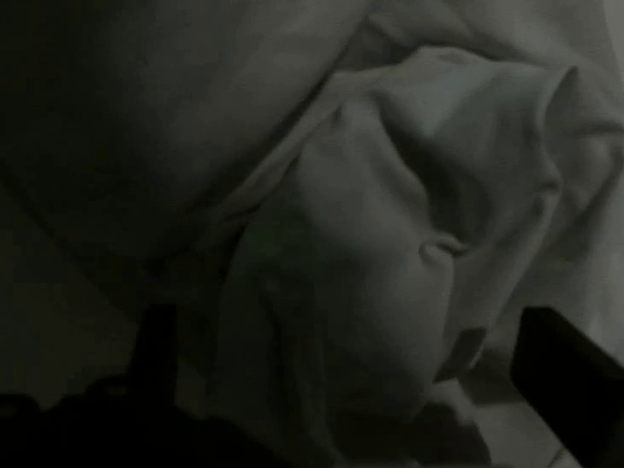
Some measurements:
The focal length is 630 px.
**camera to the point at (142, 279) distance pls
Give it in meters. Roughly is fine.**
0.26 meters.

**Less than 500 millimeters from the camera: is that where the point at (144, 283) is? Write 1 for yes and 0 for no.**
1

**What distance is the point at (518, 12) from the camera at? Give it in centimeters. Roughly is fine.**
21 centimeters.

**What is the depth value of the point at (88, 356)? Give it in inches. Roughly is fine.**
12 inches.

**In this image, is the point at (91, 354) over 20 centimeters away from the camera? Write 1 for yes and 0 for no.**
1

